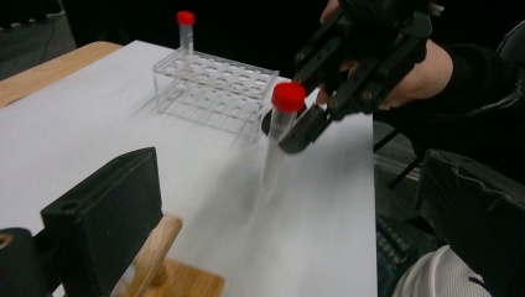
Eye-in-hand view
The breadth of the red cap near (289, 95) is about 21 millimeters.
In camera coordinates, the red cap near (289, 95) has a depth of 171 millimeters.
